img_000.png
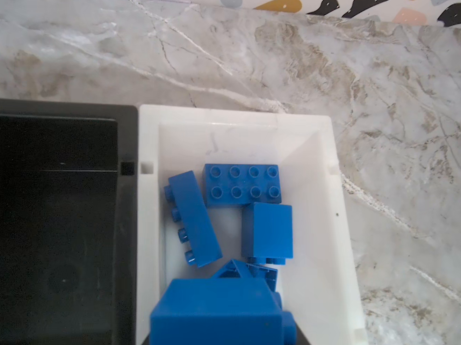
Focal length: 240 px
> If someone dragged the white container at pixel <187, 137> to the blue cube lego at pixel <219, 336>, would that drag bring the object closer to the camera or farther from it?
Closer.
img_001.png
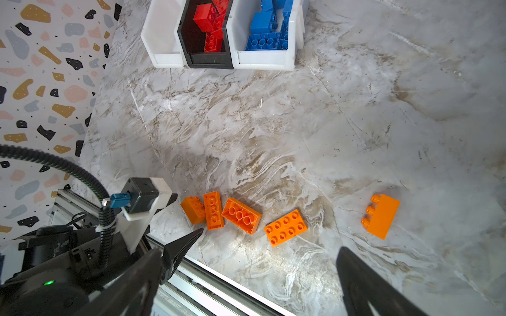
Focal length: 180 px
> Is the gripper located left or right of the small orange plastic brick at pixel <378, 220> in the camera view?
Left.
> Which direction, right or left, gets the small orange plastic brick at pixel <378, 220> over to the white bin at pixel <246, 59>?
Left.
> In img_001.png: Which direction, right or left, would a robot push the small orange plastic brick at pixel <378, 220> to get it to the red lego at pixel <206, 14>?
Left.
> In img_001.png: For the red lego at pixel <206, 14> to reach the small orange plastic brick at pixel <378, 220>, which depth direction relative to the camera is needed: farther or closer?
Closer.
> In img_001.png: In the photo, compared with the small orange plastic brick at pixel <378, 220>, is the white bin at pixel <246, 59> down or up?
Up.
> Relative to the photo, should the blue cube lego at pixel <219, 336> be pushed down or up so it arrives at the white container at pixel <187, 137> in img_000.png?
Up.
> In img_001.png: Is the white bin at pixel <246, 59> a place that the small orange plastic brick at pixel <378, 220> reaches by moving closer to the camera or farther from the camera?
Farther.
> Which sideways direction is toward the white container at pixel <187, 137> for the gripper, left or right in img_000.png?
Left.
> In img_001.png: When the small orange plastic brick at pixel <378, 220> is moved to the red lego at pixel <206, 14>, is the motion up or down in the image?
Up.
